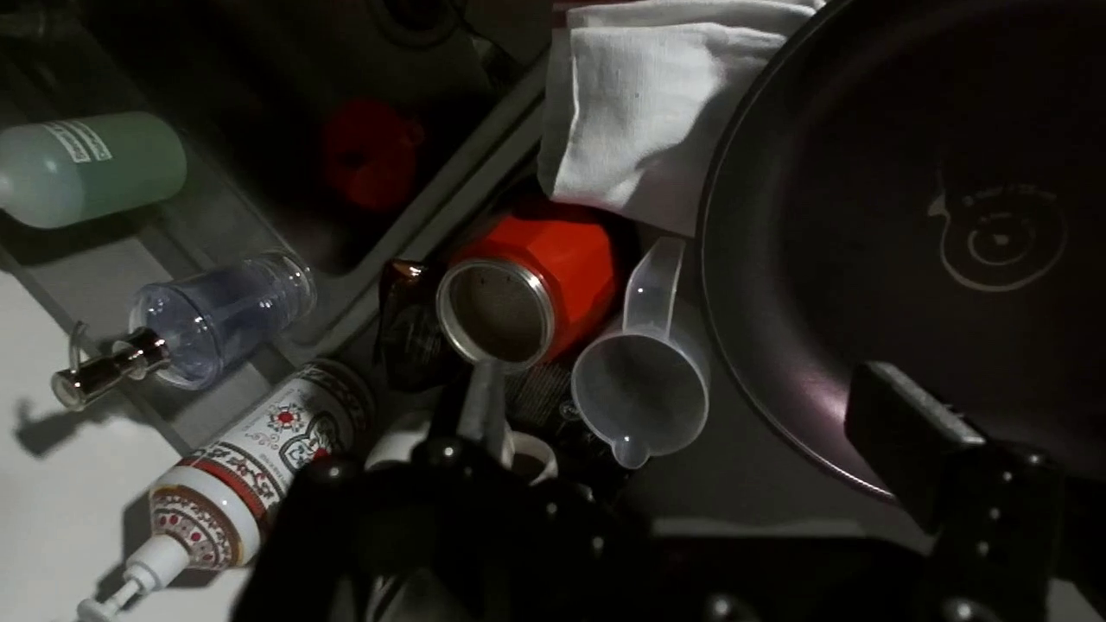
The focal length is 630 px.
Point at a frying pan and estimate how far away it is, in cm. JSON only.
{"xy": [865, 172], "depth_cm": 34.9}
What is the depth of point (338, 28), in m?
0.65
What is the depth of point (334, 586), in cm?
8.2
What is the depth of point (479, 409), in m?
0.13
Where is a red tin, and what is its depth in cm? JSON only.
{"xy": [565, 272], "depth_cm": 34.5}
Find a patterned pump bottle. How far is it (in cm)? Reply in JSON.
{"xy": [268, 440], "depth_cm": 49.7}
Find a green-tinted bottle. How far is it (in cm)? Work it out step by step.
Position in the image: (113, 168)
Opposite edges: (85, 117), (97, 218)
Size in the image = √((97 - 85)² + (218 - 117)²) = 102 px
True size ≈ 8.0 cm
Distance = focal length × true size / size in the image = 630 × 8.0 / 102 = 49.4 cm
